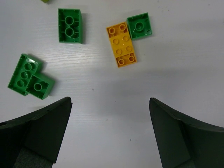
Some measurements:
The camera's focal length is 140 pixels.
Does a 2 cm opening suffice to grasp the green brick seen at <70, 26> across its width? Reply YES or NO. NO
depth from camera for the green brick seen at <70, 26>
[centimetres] approx. 20 cm
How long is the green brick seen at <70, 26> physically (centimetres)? approx. 5 cm
